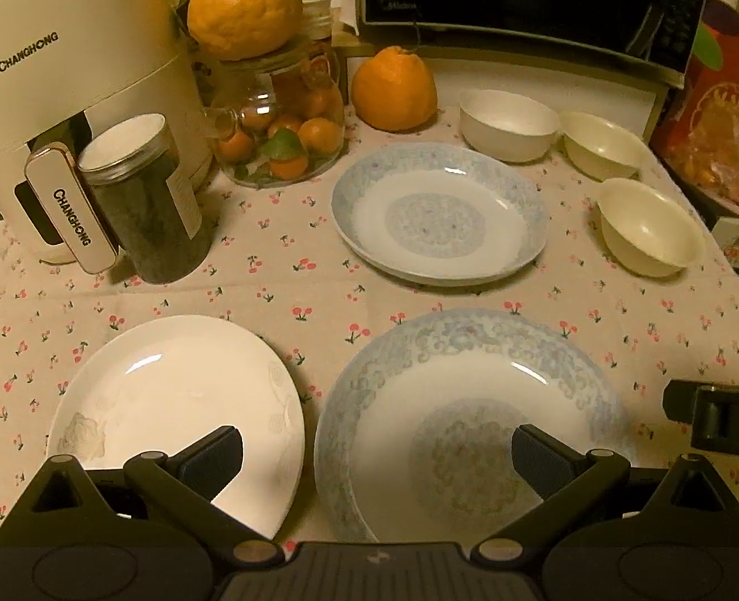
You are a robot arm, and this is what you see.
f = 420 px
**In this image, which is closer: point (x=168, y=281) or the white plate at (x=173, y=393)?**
The white plate at (x=173, y=393) is in front.

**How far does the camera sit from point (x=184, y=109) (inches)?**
I'd estimate 11.3 inches.

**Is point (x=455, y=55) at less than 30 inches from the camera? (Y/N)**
Y

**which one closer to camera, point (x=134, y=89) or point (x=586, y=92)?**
Point (x=134, y=89), I think.

